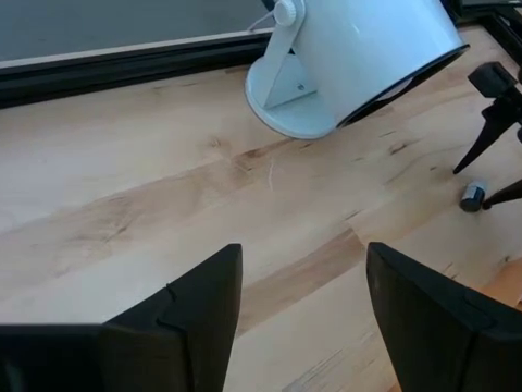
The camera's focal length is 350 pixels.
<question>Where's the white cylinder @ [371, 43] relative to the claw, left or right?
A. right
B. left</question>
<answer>A.</answer>
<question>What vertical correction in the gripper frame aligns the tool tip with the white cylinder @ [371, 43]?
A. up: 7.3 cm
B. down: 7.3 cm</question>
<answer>A.</answer>
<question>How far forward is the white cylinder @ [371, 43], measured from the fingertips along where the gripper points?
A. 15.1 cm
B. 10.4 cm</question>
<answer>A.</answer>
